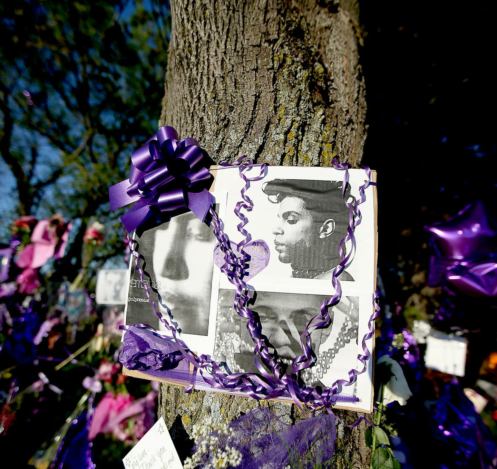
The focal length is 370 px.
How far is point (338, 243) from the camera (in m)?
0.591
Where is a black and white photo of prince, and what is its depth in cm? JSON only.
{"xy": [174, 274], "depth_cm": 64.6}
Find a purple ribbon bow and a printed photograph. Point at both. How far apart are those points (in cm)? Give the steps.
Purple ribbon bow: at (163, 180), depth ≈ 63.4 cm
Printed photograph: at (304, 226), depth ≈ 60.4 cm
Offset across the image ≈ 25.2 cm
Depth offset = 63.4 - 60.4 = 3.0 cm
Total distance = √(offset across the image² + depth offset²) = √(25.2² + 3.0²) = 25.4 cm
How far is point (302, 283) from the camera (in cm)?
58.6
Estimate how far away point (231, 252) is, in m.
0.608
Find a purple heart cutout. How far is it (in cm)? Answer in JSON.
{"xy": [254, 254], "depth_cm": 60.6}
